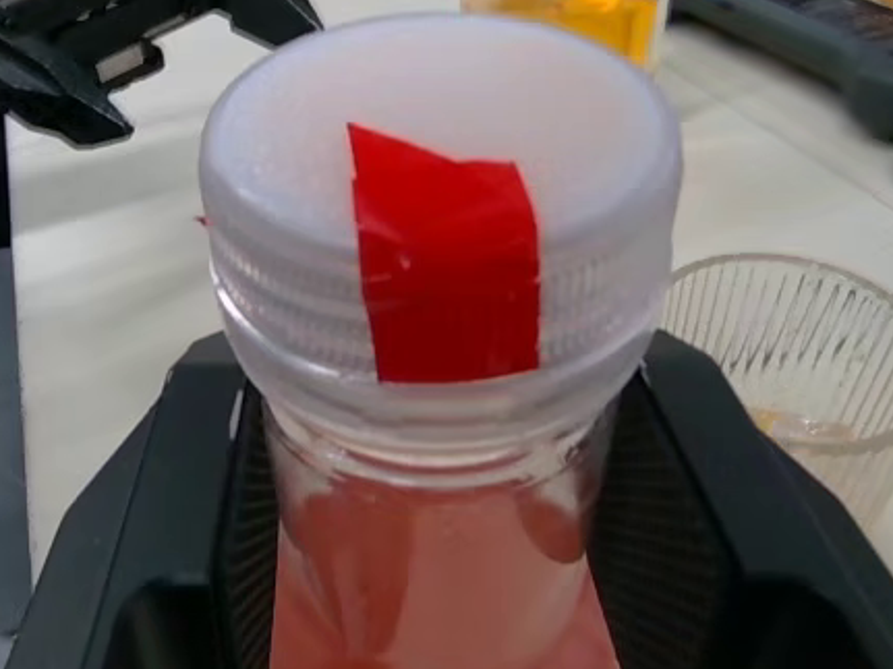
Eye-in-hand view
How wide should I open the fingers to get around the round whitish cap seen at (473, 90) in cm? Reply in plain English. Approximately 3.5 centimetres.
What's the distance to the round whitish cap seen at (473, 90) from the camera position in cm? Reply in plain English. It's 7.0 centimetres away.
